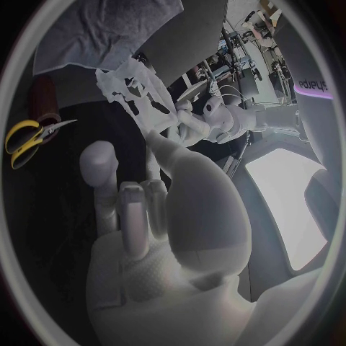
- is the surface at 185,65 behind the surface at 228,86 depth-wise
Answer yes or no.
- No.
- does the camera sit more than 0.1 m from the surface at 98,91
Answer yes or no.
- Yes.
